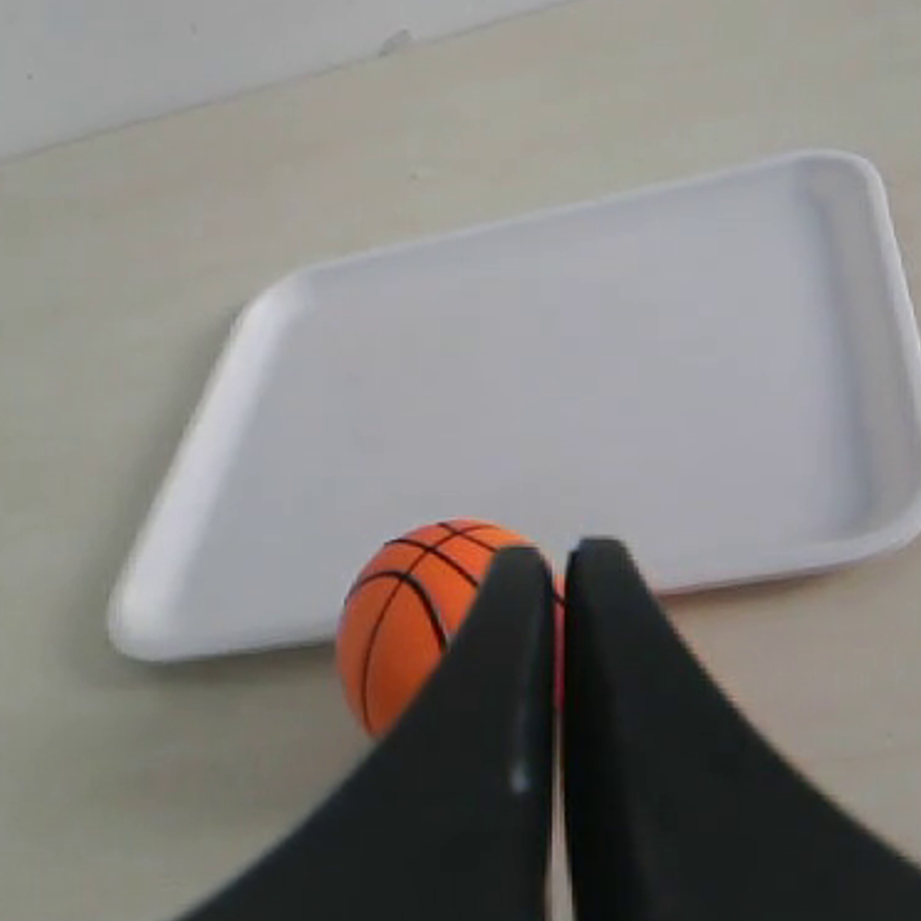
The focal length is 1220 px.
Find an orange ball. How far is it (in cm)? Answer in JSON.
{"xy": [407, 602], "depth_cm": 28.1}
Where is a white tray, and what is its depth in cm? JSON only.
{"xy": [677, 370], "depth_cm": 40.7}
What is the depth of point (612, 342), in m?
0.429
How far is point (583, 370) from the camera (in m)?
0.423
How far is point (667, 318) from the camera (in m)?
0.429
